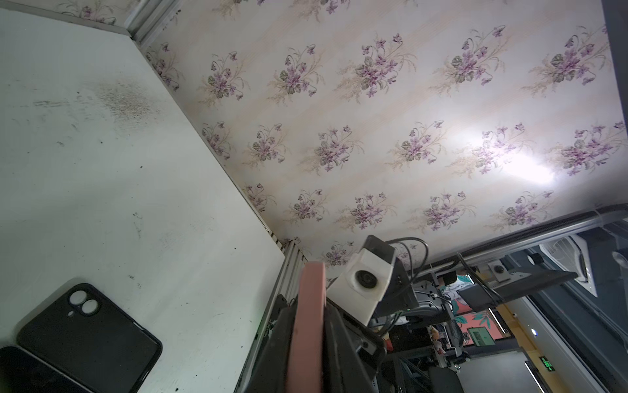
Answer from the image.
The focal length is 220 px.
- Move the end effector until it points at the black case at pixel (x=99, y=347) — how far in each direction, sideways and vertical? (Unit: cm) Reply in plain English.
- Translate 27.1 cm to the left and 20.7 cm down.
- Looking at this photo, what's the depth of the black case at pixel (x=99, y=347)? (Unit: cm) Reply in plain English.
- It's roughly 28.6 cm from the lens.
